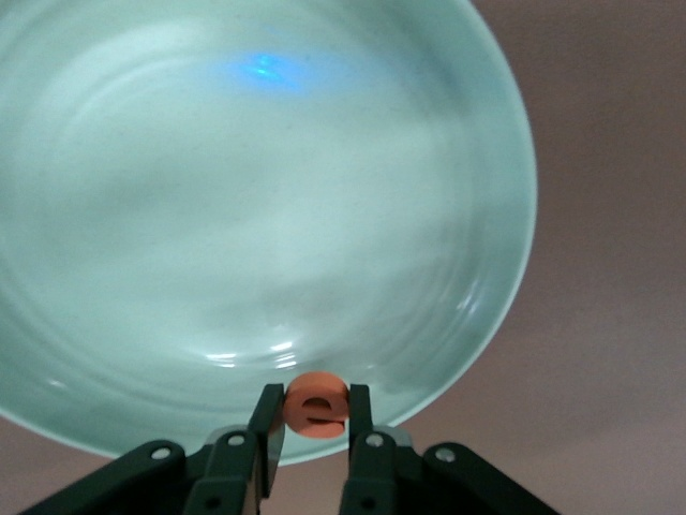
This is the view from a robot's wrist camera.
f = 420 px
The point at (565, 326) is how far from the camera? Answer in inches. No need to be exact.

About 7 in.

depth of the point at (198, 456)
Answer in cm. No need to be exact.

About 12 cm.

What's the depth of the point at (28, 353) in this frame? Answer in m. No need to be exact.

About 0.15 m.

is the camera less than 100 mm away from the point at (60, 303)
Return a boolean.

False

